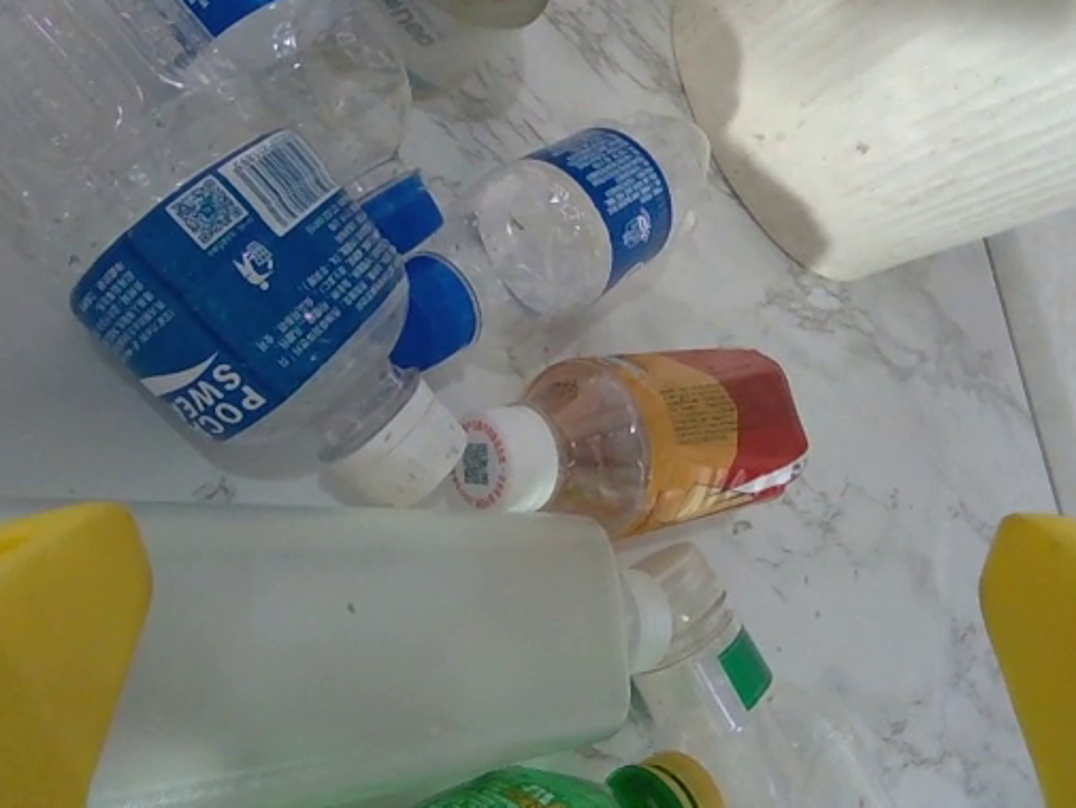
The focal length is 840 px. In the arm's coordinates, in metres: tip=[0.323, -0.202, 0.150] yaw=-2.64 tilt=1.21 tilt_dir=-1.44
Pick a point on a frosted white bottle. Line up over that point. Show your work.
Frosted white bottle: pixel (341, 657)
Going straight down, the gripper lands at: (242, 631)
Offset right in the picture ≈ 0.021 m
Offset up in the picture ≈ -0.002 m
Picture right, in the arm's axes = (cos(yaw), sin(yaw)) = (cos(-2.64), sin(-2.64)) = (-0.877, -0.481)
Picture up, in the arm's axes = (-sin(yaw), cos(yaw)) = (0.481, -0.877)
Move = offset right · picture right + offset up · picture up = 0.021 · (-0.877, -0.481) + (-0.002) · (0.481, -0.877) = (-0.019, -0.008) m
Goal = tip + move = (0.323, -0.202) + (-0.019, -0.008) = (0.304, -0.210) m
Distance to move = √((-0.019)² + (-0.008)²) = 0.021 m
Lined up to begin with (within 0.02 m)? 0.021 ≥ 0.02, so no
